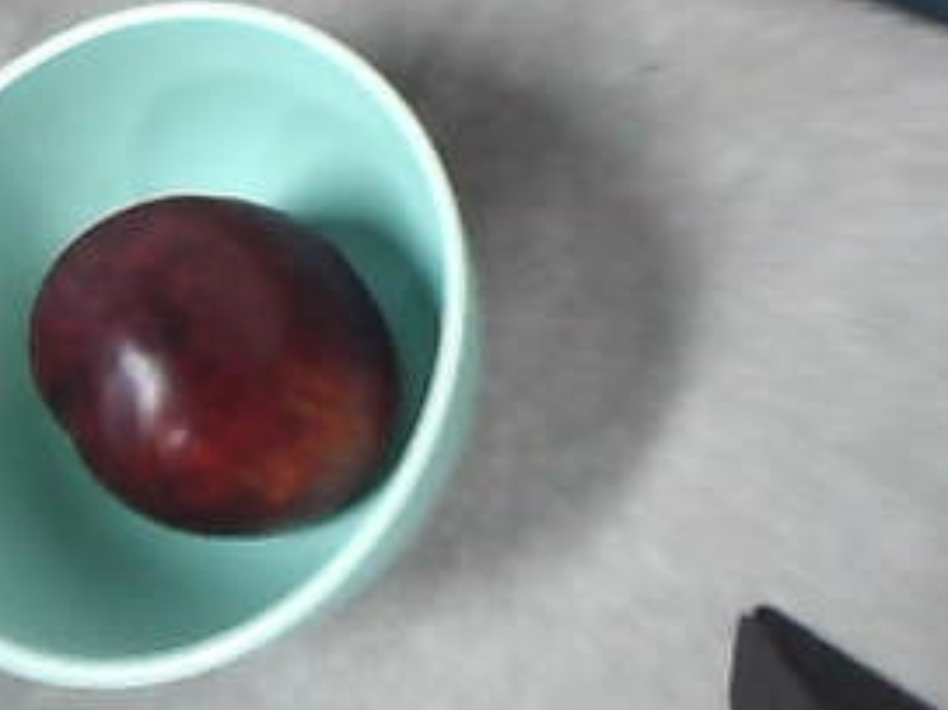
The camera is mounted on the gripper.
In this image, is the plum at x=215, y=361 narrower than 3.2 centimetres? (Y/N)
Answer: N
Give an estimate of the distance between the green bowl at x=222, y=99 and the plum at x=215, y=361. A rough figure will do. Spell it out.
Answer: Six centimetres
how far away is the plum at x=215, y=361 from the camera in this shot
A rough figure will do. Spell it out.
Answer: Twenty-six centimetres
